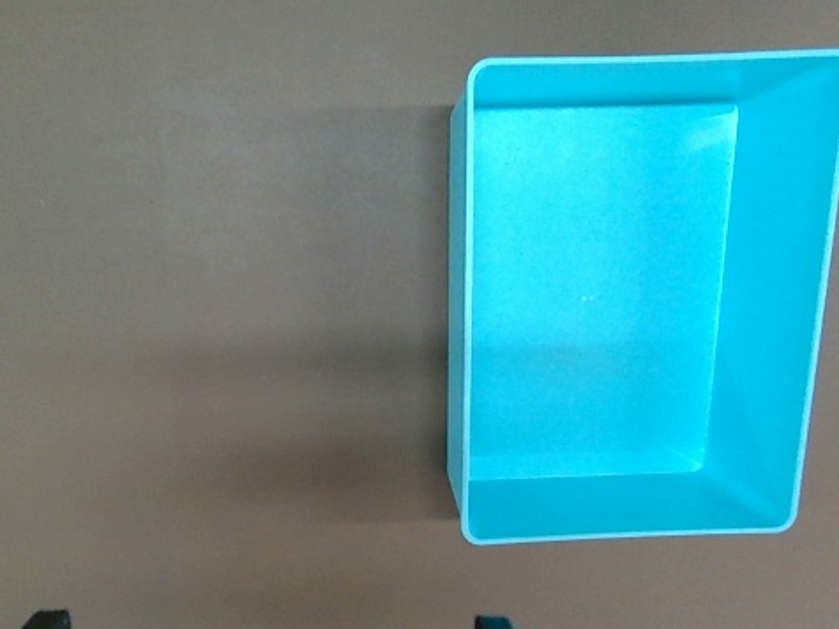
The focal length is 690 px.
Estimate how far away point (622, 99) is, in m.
0.501
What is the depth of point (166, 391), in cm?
55.5
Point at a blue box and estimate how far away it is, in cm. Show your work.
Location: (774, 294)
Edges: (648, 536), (652, 57)
Size in the image = √((652 − 648)² + (536 − 57)²) = 479 px
Physical size ≈ 31.8 cm
Distance from the camera = focal length × physical size ÷ size in the image = 690 × 31.8 ÷ 479 = 45.8 cm
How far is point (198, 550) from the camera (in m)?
0.585
